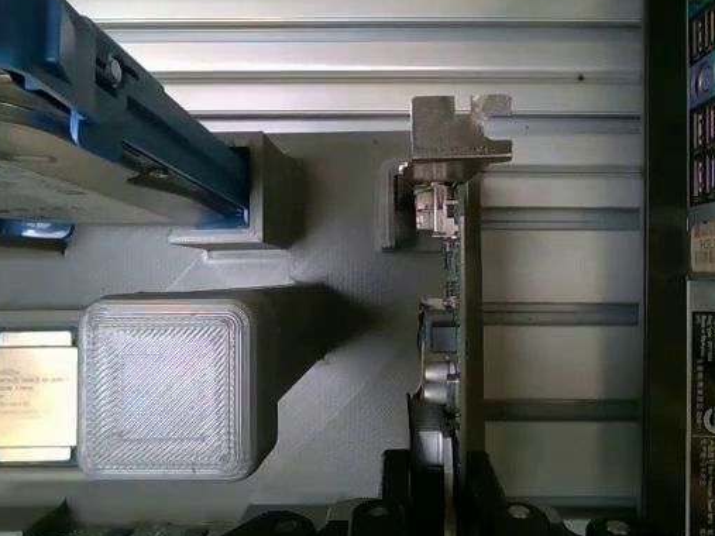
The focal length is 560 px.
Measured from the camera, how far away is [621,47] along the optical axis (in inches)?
8.90

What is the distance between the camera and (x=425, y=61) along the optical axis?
0.23m

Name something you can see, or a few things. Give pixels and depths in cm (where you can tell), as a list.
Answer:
- grey holder (325, 381): 22.6 cm
- gpu (459, 264)

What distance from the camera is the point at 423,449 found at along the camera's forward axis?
0.13 m

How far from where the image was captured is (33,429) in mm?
219

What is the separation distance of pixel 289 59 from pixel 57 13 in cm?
16.3

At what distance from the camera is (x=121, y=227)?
9.25 inches

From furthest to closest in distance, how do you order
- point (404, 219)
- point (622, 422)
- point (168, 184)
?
1. point (622, 422)
2. point (404, 219)
3. point (168, 184)

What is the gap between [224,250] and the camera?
0.761 ft

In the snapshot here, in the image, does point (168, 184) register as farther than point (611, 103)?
No

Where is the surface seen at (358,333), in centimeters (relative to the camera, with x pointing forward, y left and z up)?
(22.6, -0.1, -2.6)

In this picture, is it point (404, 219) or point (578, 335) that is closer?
point (404, 219)

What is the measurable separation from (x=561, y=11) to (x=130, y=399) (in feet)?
0.75

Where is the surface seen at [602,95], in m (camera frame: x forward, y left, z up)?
(0.226, -0.104, 0.073)

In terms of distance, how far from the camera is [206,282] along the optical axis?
0.760 feet

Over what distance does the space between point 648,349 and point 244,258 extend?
0.16 meters

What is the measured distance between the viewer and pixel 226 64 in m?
0.24

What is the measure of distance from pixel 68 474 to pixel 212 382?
175 millimetres
